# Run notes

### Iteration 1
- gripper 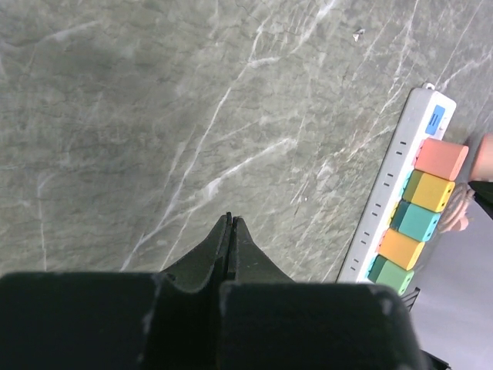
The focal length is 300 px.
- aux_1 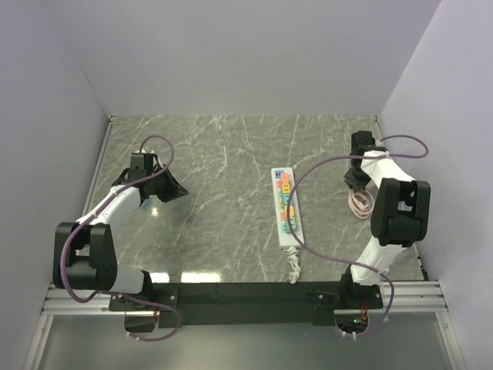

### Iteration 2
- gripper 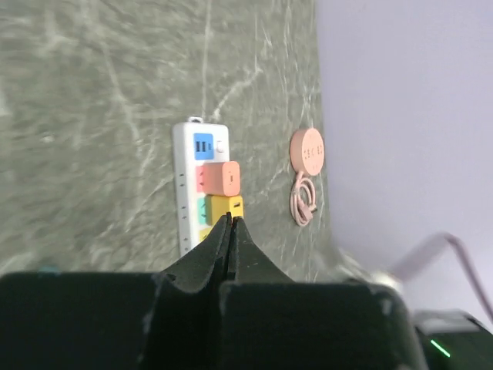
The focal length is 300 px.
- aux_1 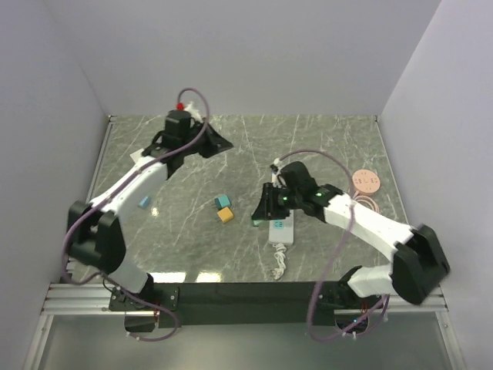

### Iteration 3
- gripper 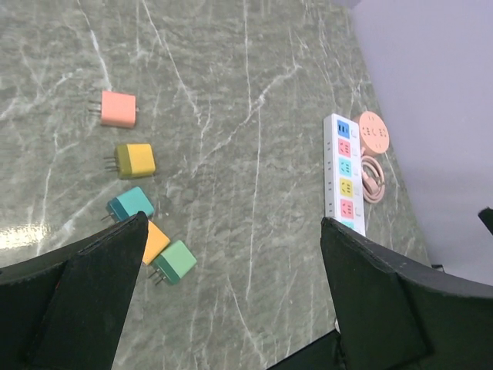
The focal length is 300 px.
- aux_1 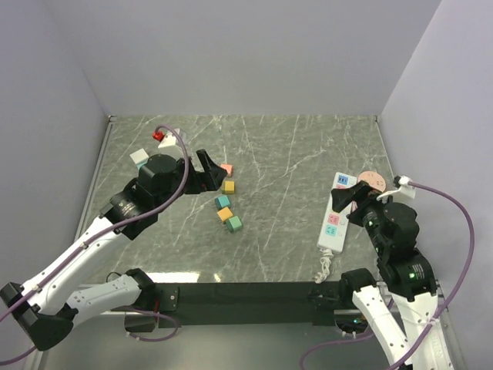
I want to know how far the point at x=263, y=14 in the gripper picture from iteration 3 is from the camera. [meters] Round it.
0.62 m from the camera.

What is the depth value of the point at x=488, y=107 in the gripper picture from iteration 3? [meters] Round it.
0.60 m, roughly.

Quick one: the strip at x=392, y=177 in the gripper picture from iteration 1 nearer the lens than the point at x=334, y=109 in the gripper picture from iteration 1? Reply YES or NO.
NO

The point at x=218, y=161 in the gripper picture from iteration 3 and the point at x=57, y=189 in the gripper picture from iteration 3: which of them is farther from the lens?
My answer is the point at x=218, y=161 in the gripper picture from iteration 3.

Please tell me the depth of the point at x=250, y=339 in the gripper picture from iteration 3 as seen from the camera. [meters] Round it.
It's 0.44 m away.

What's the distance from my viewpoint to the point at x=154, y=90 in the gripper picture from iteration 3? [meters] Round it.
0.46 m.

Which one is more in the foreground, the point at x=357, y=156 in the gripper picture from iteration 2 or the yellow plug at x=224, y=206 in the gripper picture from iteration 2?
The yellow plug at x=224, y=206 in the gripper picture from iteration 2.

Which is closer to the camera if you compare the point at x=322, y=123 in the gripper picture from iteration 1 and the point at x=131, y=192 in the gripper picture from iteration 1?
I'd say the point at x=131, y=192 in the gripper picture from iteration 1.

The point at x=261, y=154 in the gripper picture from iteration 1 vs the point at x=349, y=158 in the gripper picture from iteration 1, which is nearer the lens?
The point at x=261, y=154 in the gripper picture from iteration 1, it seems.

